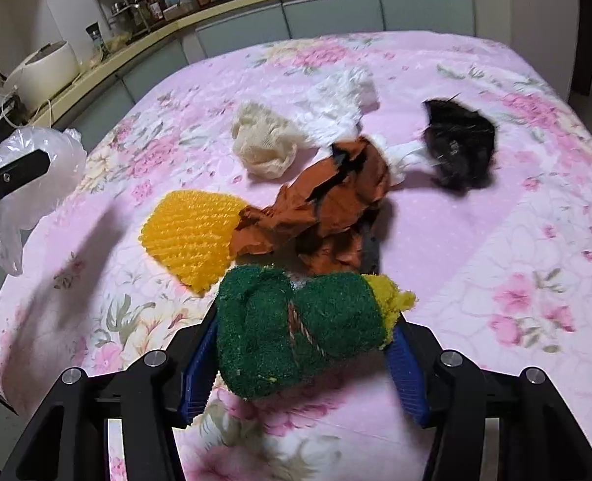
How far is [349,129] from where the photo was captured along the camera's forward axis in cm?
21.9

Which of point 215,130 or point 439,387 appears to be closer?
point 439,387

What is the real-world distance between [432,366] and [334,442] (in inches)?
2.53

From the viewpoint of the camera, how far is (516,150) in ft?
0.59

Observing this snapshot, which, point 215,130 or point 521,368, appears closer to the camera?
point 521,368

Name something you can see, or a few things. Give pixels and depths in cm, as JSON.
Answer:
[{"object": "crumpled orange-brown wrapper", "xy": [330, 208], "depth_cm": 13.8}, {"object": "cream cloth ball", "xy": [265, 145], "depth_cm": 20.7}, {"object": "black scrap", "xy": [459, 145], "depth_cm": 15.6}]

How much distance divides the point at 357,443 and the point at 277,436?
1.39 inches

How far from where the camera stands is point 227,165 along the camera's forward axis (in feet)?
0.85

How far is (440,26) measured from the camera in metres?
0.84

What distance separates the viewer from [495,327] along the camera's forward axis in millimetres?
117

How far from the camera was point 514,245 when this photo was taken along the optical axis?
13.9 cm

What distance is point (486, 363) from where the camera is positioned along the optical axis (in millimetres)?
109

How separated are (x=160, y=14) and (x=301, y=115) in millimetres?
1434

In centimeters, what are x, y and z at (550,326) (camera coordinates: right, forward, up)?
(12.4, 10.4, -4.5)

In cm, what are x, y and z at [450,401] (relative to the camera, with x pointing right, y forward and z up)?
(3.8, 6.1, -4.1)

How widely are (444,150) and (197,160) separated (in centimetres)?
22.1

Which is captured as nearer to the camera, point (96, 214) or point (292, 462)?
point (292, 462)

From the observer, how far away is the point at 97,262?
22.1 centimetres
